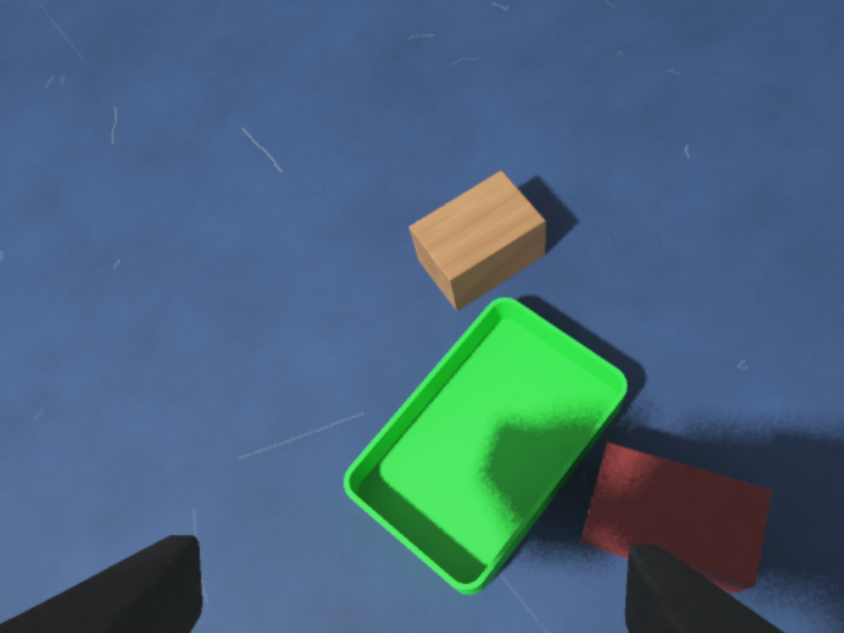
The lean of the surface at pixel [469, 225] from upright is 90°.
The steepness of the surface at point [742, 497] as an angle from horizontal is 0°.
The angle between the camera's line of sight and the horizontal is 63°.
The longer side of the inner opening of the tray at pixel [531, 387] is 3.3 inches.
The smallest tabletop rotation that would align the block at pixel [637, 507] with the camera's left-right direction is 20°.
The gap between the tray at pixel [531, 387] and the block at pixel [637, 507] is 0.2 inches.
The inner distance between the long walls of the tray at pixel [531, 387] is 2.1 inches.
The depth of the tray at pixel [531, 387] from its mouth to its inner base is 0.6 inches.
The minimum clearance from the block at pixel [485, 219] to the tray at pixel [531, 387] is 0.4 inches.
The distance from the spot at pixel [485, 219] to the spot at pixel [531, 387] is 2.5 inches.
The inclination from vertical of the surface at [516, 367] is 90°.
